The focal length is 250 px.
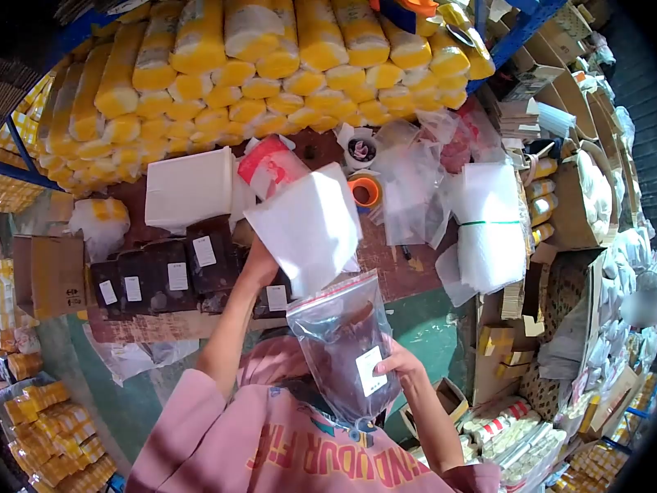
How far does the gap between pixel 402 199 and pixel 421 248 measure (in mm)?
163

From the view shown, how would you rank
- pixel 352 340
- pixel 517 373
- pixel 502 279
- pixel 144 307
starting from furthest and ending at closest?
pixel 517 373 > pixel 502 279 > pixel 144 307 > pixel 352 340

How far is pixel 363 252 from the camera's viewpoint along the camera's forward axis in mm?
729

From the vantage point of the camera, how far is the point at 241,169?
0.674 metres

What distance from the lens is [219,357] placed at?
348mm

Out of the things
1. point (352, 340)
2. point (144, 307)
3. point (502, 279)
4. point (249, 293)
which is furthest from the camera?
point (502, 279)

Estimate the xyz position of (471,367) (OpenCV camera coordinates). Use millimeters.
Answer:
(1053, 873, 1466)

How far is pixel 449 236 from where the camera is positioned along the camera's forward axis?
2.430 feet

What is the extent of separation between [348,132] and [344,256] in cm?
40.7

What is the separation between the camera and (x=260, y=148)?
2.200ft

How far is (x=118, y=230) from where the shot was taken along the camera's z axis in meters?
0.600

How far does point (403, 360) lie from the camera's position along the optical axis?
0.379 meters

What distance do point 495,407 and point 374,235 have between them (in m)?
1.795

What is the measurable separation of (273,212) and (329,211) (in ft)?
0.425

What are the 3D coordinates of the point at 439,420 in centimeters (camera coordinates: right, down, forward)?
(20.1, 30.4, 33.5)

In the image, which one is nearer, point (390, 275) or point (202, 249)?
point (202, 249)

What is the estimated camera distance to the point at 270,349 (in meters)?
0.530

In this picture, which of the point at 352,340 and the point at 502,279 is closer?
the point at 352,340

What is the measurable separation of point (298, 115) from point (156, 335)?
807mm

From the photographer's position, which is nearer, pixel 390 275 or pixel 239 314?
pixel 239 314

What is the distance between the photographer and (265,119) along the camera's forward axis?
1.889 feet

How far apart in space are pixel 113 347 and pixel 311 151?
1.284 metres

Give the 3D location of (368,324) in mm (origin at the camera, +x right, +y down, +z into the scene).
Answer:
(62, 118, 367)
